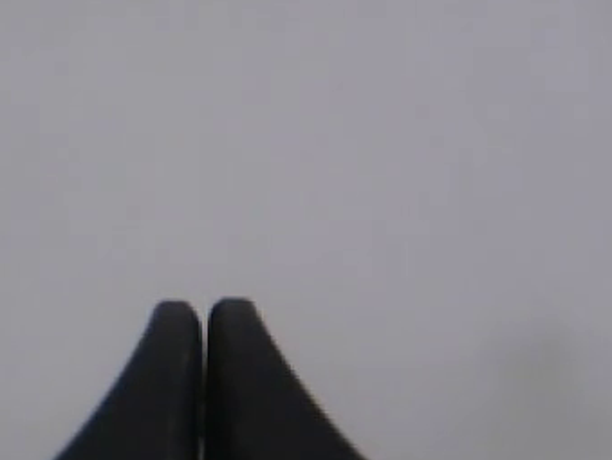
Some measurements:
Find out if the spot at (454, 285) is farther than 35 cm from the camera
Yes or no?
Yes.
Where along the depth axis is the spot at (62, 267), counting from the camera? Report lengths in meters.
Around 0.660 m.
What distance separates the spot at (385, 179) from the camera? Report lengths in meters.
Around 0.737 m.
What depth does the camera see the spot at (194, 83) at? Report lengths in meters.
Around 0.676 m.
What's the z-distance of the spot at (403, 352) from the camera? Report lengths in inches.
Around 29.9 in.
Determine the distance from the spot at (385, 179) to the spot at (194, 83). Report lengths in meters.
Around 0.176 m.
